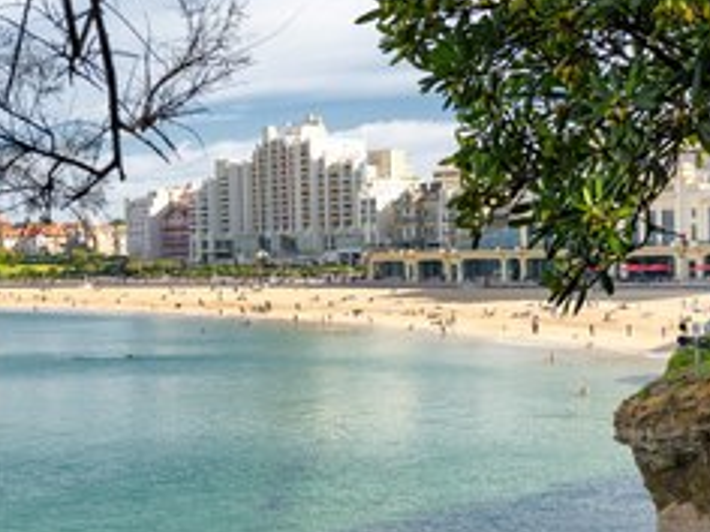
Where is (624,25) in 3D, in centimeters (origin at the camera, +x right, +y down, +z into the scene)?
(73, -66, 346)

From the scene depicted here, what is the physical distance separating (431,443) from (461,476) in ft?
21.2

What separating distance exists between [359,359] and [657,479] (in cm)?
4891

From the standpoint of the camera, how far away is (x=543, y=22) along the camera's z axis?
358 cm

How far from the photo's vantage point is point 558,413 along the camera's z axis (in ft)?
155

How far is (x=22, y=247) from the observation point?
5011 mm

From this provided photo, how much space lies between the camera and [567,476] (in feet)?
111

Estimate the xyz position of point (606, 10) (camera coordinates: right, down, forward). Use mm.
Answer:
(671, -689, 3397)

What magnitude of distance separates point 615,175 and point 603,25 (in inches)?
19.0

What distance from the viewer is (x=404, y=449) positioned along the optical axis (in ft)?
131

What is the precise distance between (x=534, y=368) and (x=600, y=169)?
6334 centimetres

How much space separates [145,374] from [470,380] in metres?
19.2

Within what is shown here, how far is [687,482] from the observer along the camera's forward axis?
989 inches

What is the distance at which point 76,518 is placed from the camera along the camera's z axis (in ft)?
96.8

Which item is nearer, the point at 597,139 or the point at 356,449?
the point at 597,139

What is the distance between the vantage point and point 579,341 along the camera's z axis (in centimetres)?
7982

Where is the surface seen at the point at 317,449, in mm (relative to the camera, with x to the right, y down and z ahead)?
(-1300, 6161, 40213)

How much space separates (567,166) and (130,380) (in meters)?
63.0

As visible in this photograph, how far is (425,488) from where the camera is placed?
108ft
